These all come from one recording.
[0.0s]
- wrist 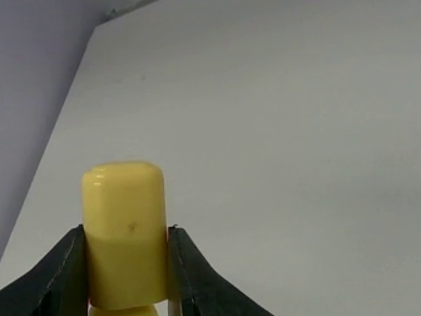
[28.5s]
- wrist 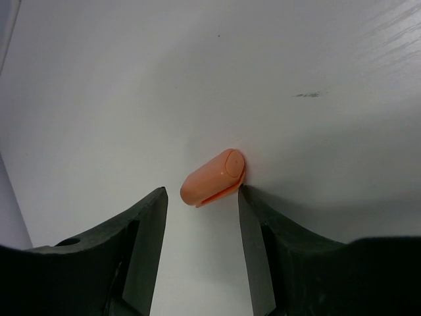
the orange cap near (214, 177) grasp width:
2.1 cm
